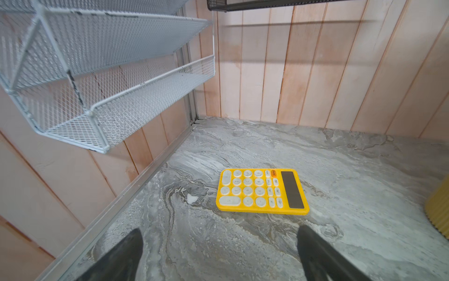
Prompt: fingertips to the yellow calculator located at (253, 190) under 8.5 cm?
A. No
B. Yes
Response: A

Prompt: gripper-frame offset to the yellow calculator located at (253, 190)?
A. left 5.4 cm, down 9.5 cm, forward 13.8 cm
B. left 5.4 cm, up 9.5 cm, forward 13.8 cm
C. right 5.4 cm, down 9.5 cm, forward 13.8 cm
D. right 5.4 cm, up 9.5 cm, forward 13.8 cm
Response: C

